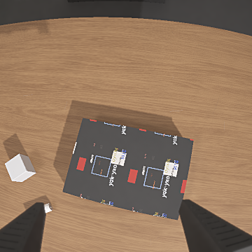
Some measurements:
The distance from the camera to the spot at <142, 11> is 1379 millimetres.
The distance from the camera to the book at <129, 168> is 304 millimetres.
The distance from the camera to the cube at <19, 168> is 313 millimetres.
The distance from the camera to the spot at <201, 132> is 348 millimetres.
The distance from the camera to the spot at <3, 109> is 388 millimetres.
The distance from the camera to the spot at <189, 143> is 309 millimetres.
